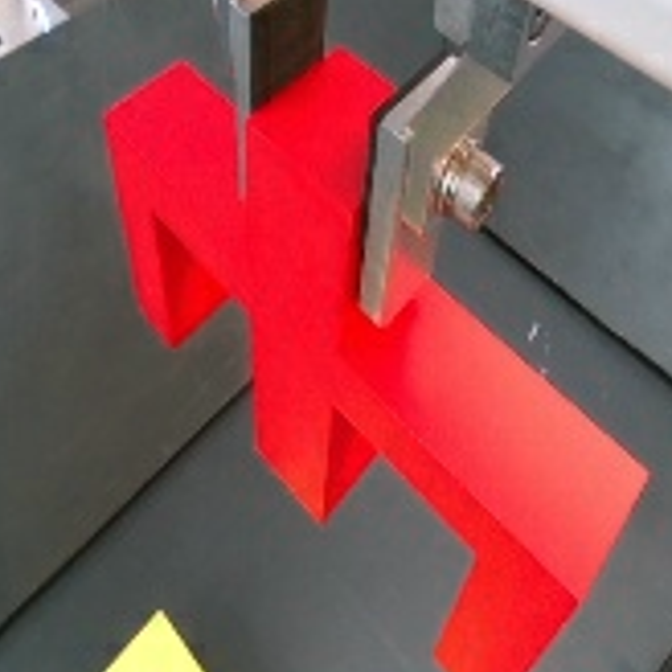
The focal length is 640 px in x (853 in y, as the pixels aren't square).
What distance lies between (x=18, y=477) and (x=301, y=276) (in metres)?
0.27

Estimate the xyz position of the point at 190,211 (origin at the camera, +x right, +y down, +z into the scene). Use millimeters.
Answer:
(-43, -27, 186)

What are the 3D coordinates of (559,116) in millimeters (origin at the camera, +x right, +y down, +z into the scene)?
(169, -125, 503)

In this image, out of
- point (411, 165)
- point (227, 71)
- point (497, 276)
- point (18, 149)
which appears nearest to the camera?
point (411, 165)

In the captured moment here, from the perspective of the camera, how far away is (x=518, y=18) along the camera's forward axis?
0.10m

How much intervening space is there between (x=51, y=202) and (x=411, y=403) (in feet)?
0.94

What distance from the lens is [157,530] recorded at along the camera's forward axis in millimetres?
393

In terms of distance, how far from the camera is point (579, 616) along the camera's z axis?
0.39 meters

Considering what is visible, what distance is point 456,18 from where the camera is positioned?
0.11 meters

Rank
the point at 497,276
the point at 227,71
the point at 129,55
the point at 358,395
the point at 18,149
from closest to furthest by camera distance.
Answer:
the point at 358,395 < the point at 18,149 < the point at 129,55 < the point at 227,71 < the point at 497,276

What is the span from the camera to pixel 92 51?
14.93 inches

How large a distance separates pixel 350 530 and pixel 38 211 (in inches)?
9.31

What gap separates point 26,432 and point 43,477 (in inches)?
0.87

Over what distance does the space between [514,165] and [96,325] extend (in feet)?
1.10

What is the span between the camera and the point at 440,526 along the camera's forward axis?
412 millimetres

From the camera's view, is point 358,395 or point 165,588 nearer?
point 358,395

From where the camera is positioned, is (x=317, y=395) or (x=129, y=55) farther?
(x=129, y=55)

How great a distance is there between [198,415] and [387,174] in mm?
318

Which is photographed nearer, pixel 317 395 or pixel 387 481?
pixel 317 395

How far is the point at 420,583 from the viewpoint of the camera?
0.39 metres

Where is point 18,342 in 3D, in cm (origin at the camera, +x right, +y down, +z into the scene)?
(-18.1, 0.3, 35.3)

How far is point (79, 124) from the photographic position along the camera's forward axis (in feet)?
1.23

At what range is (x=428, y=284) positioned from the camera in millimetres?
176
